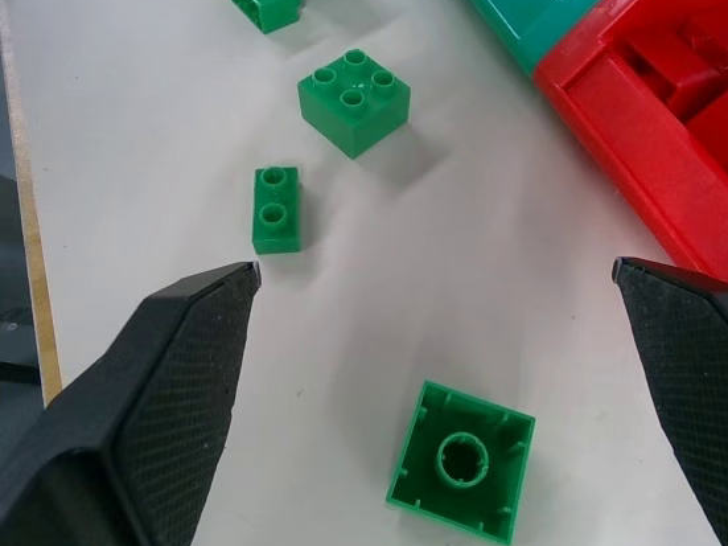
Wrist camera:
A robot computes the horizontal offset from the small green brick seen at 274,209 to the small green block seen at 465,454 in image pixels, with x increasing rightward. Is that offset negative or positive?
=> positive
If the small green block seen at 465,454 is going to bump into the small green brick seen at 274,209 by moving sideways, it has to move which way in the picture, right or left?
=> left
